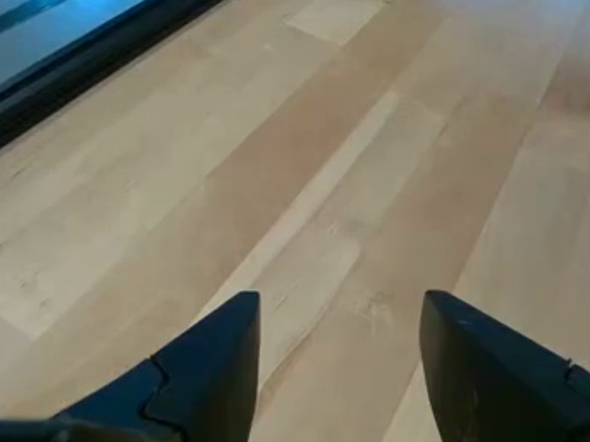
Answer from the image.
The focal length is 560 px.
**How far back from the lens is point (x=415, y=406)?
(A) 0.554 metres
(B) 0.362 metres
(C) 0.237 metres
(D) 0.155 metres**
C

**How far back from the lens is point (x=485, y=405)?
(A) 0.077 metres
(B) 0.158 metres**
A

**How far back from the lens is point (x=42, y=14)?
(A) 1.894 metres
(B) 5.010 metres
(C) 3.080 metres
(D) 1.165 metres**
A

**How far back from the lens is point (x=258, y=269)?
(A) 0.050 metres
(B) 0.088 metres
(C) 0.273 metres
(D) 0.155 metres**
C

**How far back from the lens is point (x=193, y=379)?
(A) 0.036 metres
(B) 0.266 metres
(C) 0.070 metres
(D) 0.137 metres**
C

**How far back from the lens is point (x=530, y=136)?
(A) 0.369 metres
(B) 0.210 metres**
A

